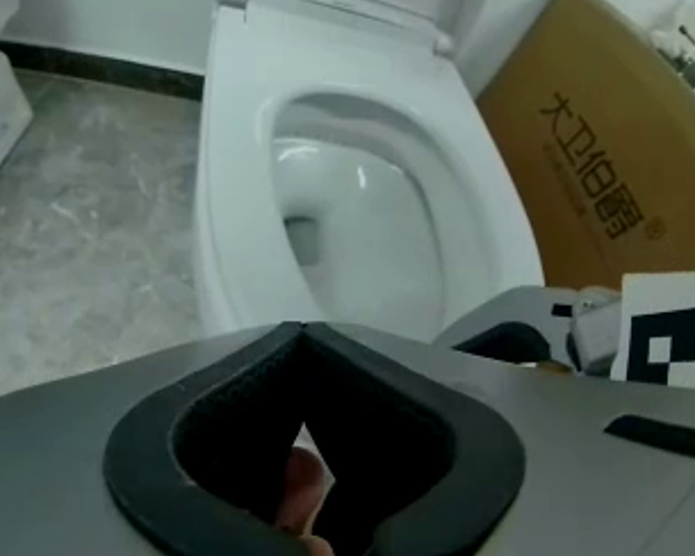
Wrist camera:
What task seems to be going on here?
A gripper is being held over a toilet, perhaps to clean it or handle part of it.

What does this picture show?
A white toilet with an open bowl stands on a grey floor beside a brown cardboard panel with Chinese lettering, seen from above a grey and black gripper.

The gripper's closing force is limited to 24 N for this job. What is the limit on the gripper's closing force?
24 N

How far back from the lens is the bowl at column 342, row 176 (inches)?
Close to 20.7 inches.

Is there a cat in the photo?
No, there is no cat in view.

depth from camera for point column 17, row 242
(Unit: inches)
Roughly 19.3 inches.

